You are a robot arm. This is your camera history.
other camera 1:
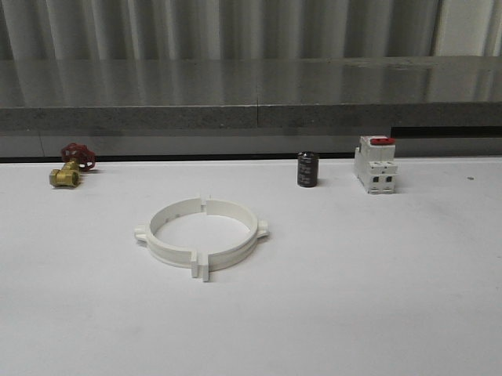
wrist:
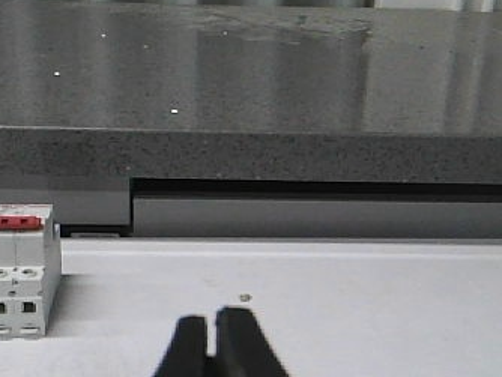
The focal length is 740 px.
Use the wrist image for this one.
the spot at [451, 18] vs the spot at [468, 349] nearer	The spot at [468, 349].
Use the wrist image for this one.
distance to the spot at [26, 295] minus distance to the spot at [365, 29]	-51.0 cm.
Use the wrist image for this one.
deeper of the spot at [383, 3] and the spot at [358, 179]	The spot at [383, 3].
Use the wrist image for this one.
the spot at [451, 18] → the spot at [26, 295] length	79.5 cm.
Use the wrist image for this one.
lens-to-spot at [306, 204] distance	60.0 cm.
